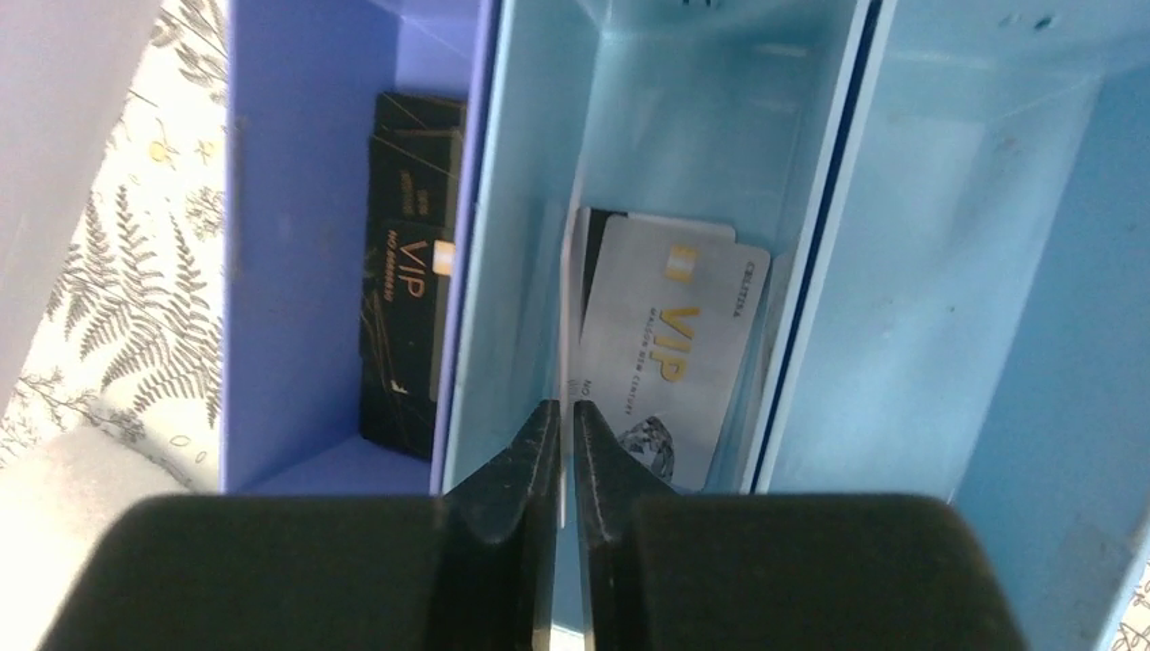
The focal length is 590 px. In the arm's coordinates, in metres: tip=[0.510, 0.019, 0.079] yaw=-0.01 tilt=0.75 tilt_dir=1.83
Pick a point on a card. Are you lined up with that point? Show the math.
Card: pixel (677, 292)
Going straight down, the gripper lands at: (610, 361)
Error right in the picture ≈ 0.023 m
Error up in the picture ≈ 0.025 m
Picture right, in the arm's axes = (cos(yaw), sin(yaw)) = (cos(-0.01), sin(-0.01)) = (1.000, -0.010)
Picture up, in the arm's axes = (-sin(yaw), cos(yaw)) = (0.010, 1.000)
Move = error right × picture right + error up × picture up = 0.023 × (1.000, -0.010) + 0.025 × (0.010, 1.000) = (0.023, 0.025) m
Goal = tip + move = (0.510, 0.019) + (0.023, 0.025) = (0.533, 0.044) m
Distance to move = √(0.023² + 0.025²) = 0.034 m
Lined up (within 0.02 m)? 0.034 ≥ 0.02, so no
